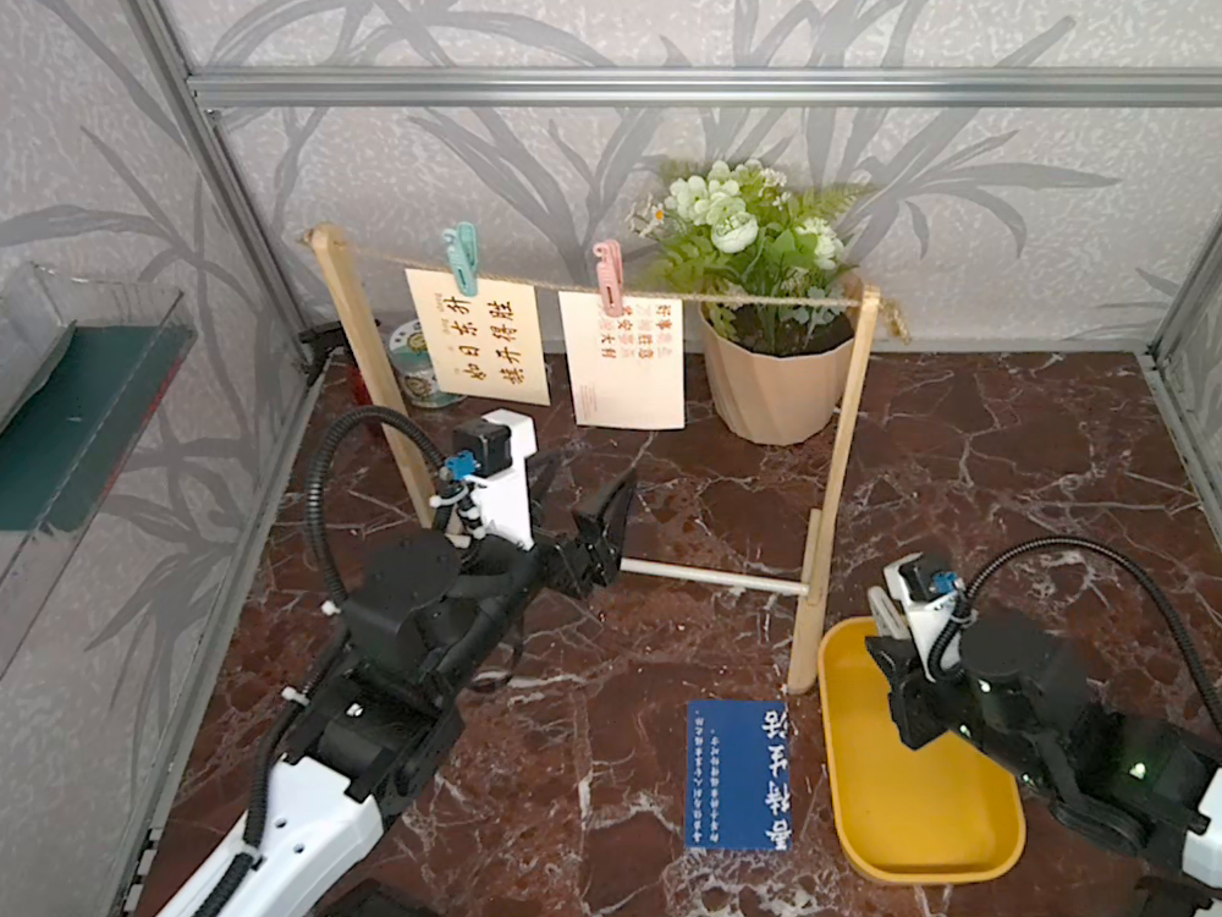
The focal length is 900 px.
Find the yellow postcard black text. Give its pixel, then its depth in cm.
(488, 342), 73.7 cm
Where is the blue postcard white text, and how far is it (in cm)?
(738, 752), 87.9 cm
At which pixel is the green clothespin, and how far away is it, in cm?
(463, 251), 65.2 cm
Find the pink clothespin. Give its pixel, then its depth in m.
(609, 258), 0.632 m
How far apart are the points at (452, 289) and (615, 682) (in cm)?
45.2
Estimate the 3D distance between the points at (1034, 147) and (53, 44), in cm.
99.3
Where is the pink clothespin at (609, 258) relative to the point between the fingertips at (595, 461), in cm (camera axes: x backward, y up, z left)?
7.2, 14.5, -1.8
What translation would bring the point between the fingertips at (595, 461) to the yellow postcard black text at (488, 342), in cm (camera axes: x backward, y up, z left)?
-3.3, 9.6, 9.2
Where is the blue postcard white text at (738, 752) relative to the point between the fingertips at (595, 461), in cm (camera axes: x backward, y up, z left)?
-17.5, -29.1, -12.0
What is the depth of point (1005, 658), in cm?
57.8
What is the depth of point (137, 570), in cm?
91.0
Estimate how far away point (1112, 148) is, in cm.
104.6
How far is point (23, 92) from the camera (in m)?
0.76
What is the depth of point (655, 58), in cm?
96.1
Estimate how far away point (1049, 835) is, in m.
0.84
